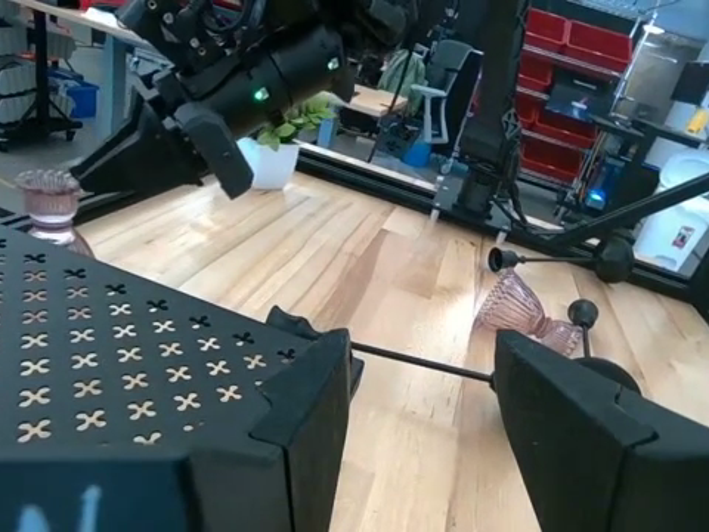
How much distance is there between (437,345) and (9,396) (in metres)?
0.354

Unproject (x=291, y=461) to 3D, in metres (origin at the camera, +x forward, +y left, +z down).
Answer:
(0.062, 0.008, 0.025)

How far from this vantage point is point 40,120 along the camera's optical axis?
2749mm

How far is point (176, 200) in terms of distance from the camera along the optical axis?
57.3 cm

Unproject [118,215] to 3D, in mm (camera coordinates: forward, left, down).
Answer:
(509, 244, -53)

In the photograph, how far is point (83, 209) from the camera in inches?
18.72

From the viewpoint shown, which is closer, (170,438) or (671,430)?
(671,430)

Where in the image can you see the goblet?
(49, 200)

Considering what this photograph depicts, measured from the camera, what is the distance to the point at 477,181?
28.38 inches

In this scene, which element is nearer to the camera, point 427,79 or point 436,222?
point 436,222

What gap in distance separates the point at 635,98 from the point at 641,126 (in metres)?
0.661

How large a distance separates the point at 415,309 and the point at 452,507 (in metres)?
0.225

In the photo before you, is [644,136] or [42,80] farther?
[644,136]

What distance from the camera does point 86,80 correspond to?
3130 mm

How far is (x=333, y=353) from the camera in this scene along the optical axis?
91 millimetres

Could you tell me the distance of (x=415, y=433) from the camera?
0.329 metres

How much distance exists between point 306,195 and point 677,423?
0.655 m

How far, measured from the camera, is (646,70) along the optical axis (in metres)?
3.991
